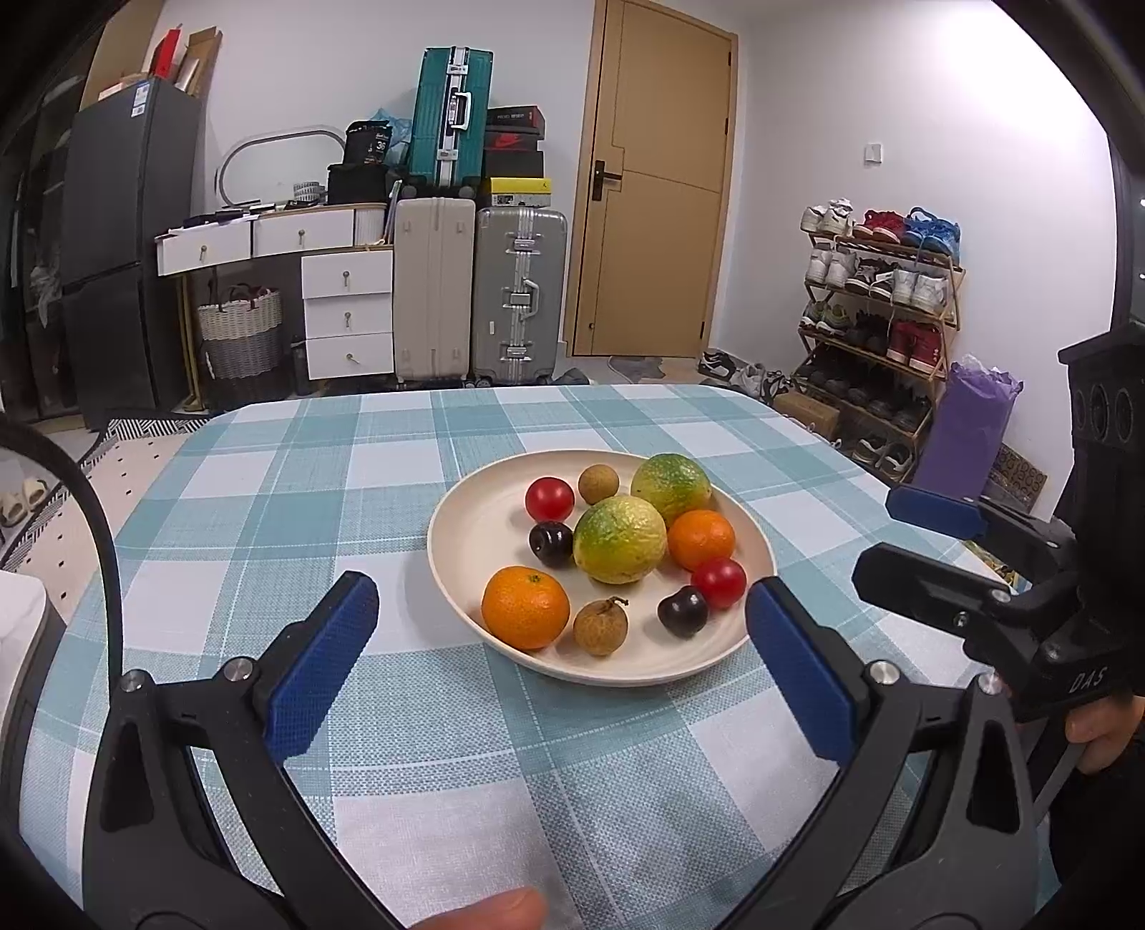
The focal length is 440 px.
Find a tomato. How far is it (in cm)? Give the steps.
Location: (550, 498)
Edge pixels: (524, 499), (575, 499)
Size in pixels = 575 - 524 = 51 px
Physical size ≈ 3.9 cm
Distance from the camera = focal length · physical size / size in pixels = 440 · 3.9 / 51 = 33.6 cm
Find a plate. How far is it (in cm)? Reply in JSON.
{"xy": [479, 528], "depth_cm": 33.2}
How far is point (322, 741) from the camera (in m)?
0.165
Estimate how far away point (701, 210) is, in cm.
244.5
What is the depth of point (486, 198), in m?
1.689
